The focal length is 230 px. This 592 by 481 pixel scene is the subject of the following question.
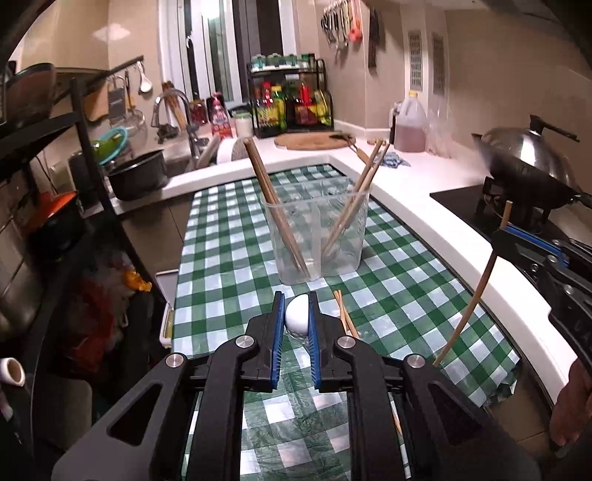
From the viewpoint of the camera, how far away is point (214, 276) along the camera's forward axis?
15.64 inches

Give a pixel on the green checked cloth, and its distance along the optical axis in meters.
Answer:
(229, 237), 0.491 meters

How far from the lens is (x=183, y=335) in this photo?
29.6cm

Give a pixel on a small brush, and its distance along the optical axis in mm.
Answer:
(297, 319), 112 mm

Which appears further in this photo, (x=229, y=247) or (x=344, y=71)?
(x=344, y=71)

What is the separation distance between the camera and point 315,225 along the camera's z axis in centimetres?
31.6

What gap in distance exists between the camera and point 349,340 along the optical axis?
0.08 metres

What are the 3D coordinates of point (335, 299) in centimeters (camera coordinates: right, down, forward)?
(6.0, 9.1, 33.9)

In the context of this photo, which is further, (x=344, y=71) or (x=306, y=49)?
(x=306, y=49)

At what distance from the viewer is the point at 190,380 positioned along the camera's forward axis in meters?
0.06

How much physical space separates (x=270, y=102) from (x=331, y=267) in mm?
948

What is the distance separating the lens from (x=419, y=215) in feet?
1.34

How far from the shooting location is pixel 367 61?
0.66 meters

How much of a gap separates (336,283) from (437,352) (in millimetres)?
196

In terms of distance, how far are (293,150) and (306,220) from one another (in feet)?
1.99

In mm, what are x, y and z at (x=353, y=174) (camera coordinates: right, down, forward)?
(167, -193, 634)

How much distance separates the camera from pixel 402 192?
1.616ft

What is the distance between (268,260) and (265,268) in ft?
0.07

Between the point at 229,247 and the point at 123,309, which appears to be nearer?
the point at 229,247
